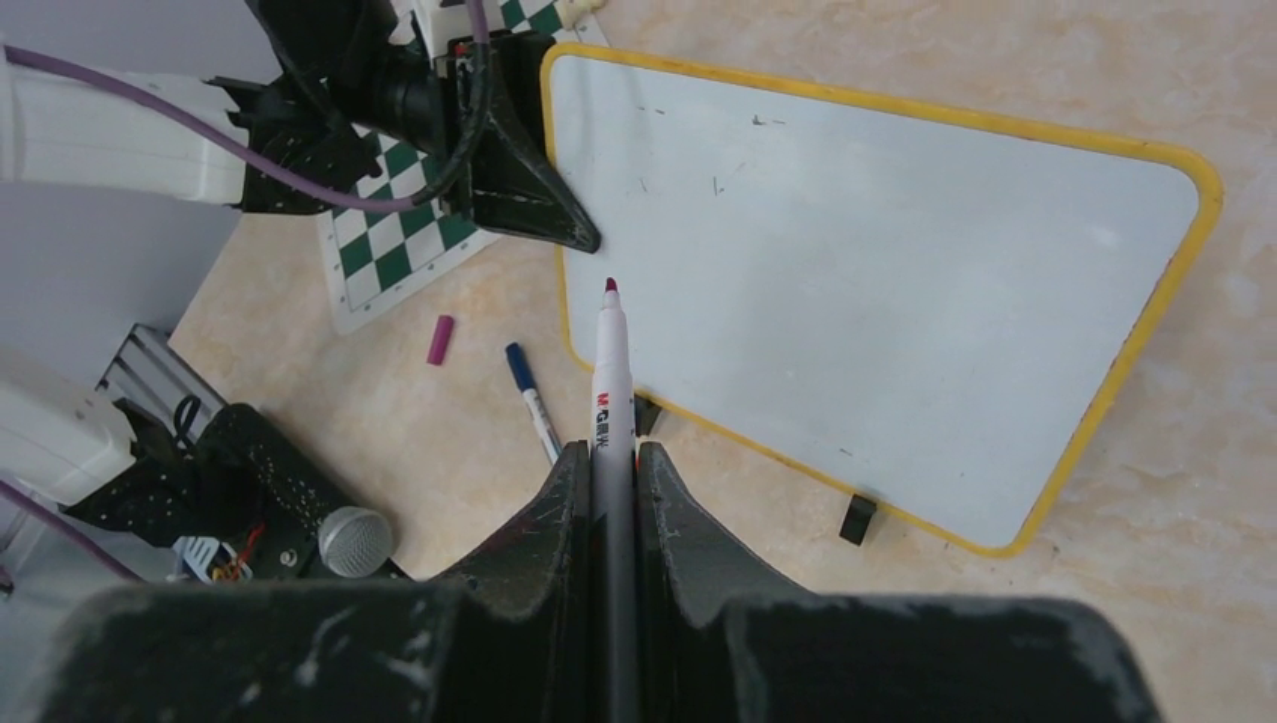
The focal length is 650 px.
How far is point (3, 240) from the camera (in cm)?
60.7
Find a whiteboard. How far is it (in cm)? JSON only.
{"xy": [889, 270], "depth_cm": 28.8}
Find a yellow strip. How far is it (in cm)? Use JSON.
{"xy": [1097, 142], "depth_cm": 21.9}
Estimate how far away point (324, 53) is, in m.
0.364
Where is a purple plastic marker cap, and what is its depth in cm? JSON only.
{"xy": [444, 323], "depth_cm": 53.9}
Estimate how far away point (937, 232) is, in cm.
26.8
